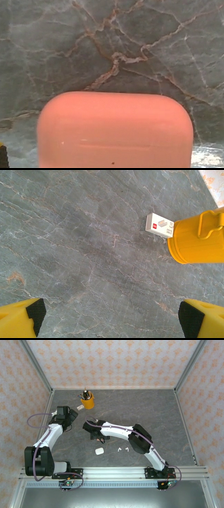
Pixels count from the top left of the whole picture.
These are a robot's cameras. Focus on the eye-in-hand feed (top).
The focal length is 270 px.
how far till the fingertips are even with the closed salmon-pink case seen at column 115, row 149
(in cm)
0.5

